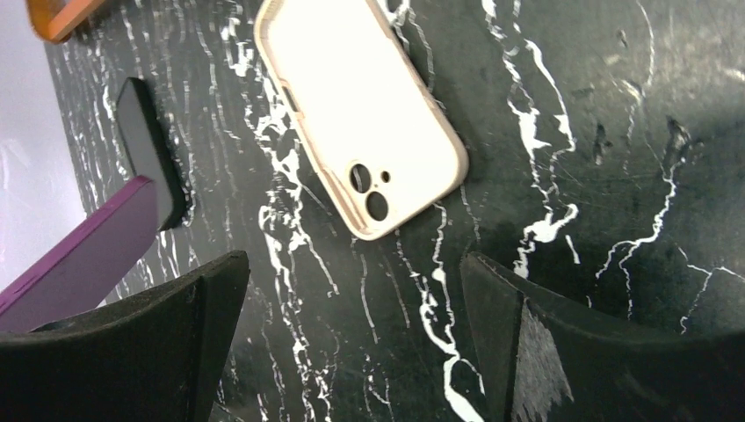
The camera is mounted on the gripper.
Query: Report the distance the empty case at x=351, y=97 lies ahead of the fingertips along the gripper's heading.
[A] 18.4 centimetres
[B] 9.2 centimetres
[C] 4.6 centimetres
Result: B
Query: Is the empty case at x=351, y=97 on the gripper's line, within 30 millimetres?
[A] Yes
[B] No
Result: A
